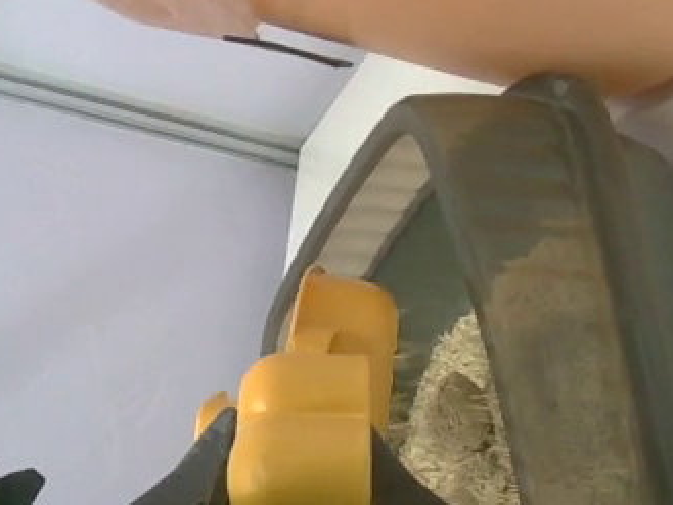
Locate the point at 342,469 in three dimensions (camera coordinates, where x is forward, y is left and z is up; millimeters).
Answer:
(90, -1, -25)

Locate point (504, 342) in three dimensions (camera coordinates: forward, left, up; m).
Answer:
(0.231, -0.048, -0.026)

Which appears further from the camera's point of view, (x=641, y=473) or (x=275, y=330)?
(x=275, y=330)

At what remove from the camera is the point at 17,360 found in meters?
0.84

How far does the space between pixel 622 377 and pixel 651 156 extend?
9.6 centimetres

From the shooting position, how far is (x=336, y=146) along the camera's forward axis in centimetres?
85.0

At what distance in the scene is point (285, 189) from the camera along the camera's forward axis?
1.02 m

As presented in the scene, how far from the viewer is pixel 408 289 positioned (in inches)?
17.86

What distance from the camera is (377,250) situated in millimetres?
427

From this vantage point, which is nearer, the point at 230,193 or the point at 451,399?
the point at 451,399

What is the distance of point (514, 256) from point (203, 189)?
0.77m

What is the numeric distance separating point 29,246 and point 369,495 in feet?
2.85

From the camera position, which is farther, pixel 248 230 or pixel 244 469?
pixel 248 230

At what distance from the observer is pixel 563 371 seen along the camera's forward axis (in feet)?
0.73

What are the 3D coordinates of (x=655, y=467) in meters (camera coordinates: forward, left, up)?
(0.207, -0.083, -0.056)

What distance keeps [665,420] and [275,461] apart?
15.5cm

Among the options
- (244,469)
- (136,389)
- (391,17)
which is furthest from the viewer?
(136,389)

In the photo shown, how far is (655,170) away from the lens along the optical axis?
27.9 cm

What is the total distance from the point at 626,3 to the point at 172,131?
758 mm

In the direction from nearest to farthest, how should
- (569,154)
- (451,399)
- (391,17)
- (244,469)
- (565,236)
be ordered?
(244,469) < (565,236) < (569,154) < (391,17) < (451,399)

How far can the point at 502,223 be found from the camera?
251 mm

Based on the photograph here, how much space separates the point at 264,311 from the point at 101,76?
13.38 inches

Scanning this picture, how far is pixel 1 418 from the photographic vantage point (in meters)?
0.82
